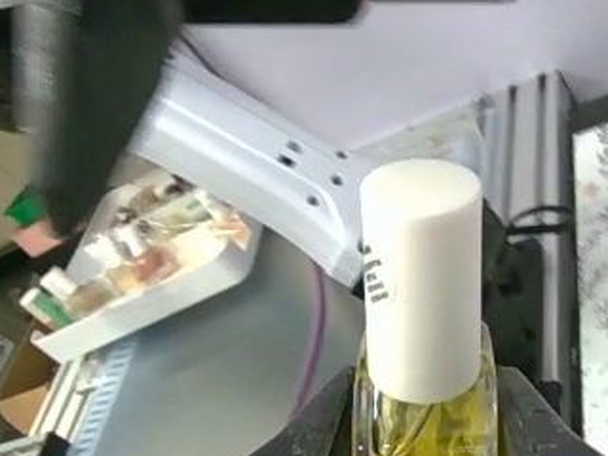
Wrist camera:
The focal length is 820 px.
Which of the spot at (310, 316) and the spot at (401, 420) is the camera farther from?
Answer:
the spot at (310, 316)
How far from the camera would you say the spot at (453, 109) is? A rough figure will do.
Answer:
~79 cm
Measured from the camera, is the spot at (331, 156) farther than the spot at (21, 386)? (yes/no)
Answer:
no
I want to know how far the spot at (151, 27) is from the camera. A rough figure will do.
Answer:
~16 cm
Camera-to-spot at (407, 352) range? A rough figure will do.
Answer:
~11 cm
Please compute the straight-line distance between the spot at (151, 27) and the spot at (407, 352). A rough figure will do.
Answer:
~8 cm
